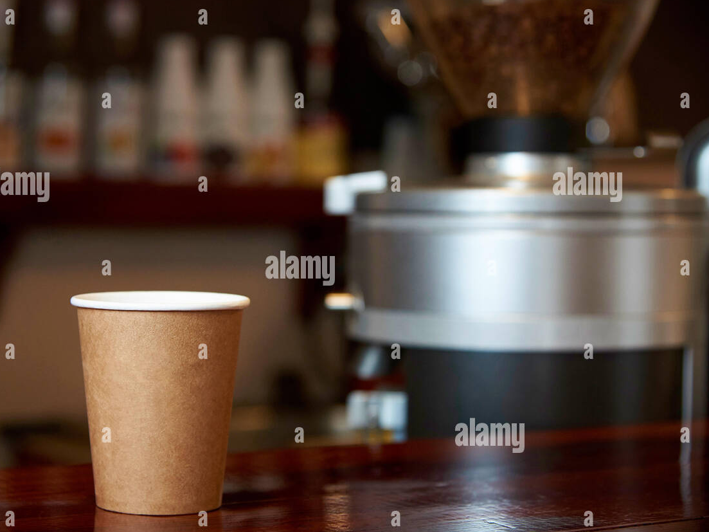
**Question:** From the image, estimate how long the brown paper cup located at (158,395) really is. (in millimeters) Tell me briefly.
**Answer:** 96 mm.

**Question:** How long do you think the white cup rim located at (160,301) is in millimeters? Tell me briefly.
**Answer:** 79 mm or so.

**Question:** How far away does the white cup rim located at (160,301) sit from the point where this was shot in millimeters? Tell me briefly.
**Answer:** 749 mm, roughly.

**Question:** Where along the depth axis is the brown paper cup located at (158,395), counting from the camera in millimeters? Tell me briefly.
**Answer:** Estimated at 686 mm.

